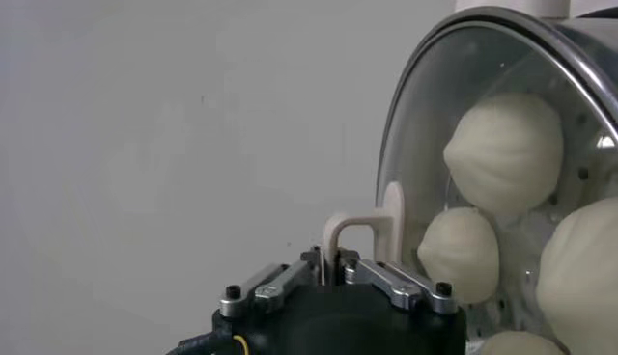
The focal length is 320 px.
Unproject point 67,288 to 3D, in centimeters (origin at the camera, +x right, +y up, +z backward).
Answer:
(-40.1, -17.7, -51.4)

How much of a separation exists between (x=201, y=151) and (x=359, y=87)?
267 millimetres

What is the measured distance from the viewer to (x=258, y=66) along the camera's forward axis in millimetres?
488

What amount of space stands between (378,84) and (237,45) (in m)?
0.226

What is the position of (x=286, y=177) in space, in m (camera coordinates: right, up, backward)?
(-0.040, 0.006, -0.500)

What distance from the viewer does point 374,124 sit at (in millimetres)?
497

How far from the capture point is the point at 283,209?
0.504 meters

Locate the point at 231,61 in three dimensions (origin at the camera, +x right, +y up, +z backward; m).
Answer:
(-0.125, 0.184, -0.488)

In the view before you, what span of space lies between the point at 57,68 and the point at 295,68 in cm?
37.5

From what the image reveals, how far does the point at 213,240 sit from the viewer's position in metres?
0.507

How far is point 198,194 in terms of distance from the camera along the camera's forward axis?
0.502 meters

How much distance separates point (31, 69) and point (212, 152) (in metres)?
0.313

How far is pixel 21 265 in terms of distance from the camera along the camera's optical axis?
0.512 meters

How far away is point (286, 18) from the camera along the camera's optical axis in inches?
19.07

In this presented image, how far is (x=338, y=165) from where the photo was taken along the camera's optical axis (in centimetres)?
50.0

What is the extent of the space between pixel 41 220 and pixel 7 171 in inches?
3.69

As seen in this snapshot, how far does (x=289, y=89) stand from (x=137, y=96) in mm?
239

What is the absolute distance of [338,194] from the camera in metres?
0.503
